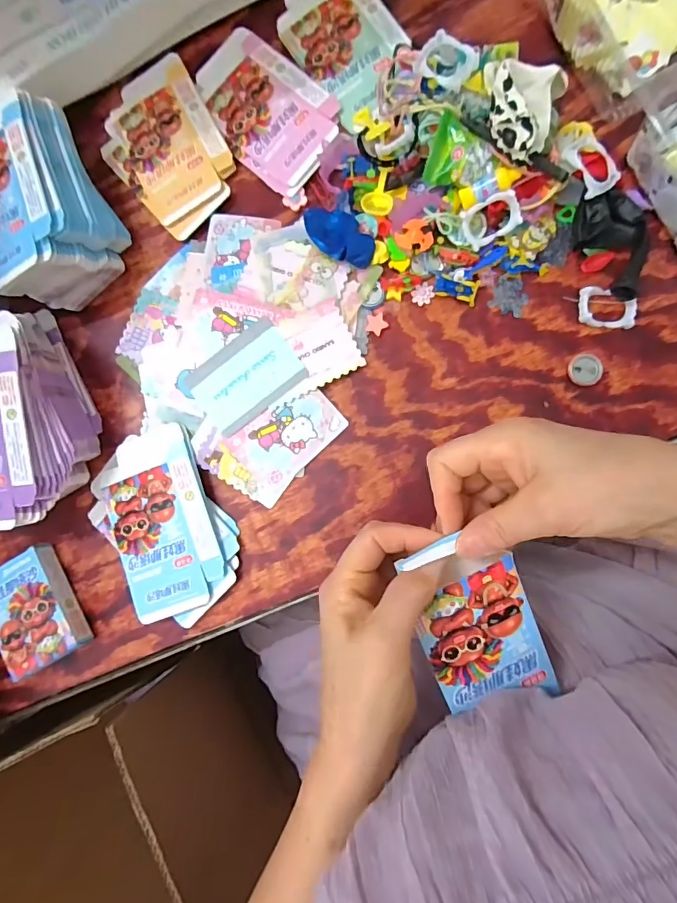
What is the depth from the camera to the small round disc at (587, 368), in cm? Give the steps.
Edges: (567, 370), (603, 370)
Real size across the view ≈ 2.8 cm
Size in the image = 603 − 567 = 36 px
Focal length ≈ 450 px
Distance = focal length × real size / size in the image = 450 × 2.8 / 36 = 35.0 cm
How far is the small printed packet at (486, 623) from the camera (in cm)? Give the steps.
Edges: (444, 537), (499, 690)
Real size across the view ≈ 9.4 cm
Size in the image = √((499 − 444)² + (690 − 537)²) = 163 px
Distance = focal length × real size / size in the image = 450 × 9.4 / 163 = 26.0 cm
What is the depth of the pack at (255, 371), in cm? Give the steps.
Edges: (204, 412), (289, 345)
Real size across the view ≈ 9.0 cm
Size in the image = √((289 − 204)² + (412 − 345)²) = 108 px
Distance = focal length × real size / size in the image = 450 × 9.0 / 108 = 37.5 cm
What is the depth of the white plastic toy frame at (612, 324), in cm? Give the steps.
Edges: (577, 308), (637, 308)
Real size across the view ≈ 4.6 cm
Size in the image = 637 − 577 = 60 px
Distance = focal length × real size / size in the image = 450 × 4.6 / 60 = 34.5 cm
